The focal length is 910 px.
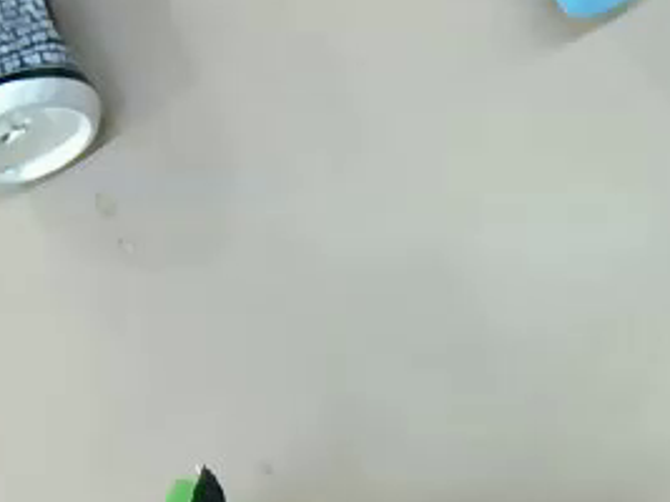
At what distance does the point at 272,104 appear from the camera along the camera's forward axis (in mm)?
262

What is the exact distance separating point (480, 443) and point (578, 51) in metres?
0.111

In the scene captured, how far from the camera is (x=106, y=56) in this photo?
0.909 ft

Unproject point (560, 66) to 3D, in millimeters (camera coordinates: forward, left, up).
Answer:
(243, -62, 51)

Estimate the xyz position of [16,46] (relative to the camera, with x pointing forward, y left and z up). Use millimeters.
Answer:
(234, 87, 56)

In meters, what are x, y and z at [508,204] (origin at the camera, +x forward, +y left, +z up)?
(0.242, -0.046, 0.013)

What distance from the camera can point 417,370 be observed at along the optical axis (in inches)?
9.51

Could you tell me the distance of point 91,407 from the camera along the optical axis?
0.262 meters

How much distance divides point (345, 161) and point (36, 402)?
0.119 meters

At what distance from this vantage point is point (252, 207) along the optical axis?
25.9 cm

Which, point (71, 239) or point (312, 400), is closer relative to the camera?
point (312, 400)

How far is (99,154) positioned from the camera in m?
0.273

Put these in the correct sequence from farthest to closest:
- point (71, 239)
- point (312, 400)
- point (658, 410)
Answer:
point (71, 239), point (312, 400), point (658, 410)

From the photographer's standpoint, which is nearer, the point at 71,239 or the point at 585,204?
the point at 585,204

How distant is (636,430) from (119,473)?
147 mm

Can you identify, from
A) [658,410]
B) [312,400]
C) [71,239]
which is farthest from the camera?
[71,239]

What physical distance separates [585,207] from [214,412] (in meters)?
0.117

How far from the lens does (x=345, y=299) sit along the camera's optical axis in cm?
24.9

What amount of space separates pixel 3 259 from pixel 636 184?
0.191 m

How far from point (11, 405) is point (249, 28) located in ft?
0.446

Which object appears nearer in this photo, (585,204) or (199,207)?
(585,204)

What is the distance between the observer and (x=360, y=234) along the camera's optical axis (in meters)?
0.250

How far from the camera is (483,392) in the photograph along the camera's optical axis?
237 mm
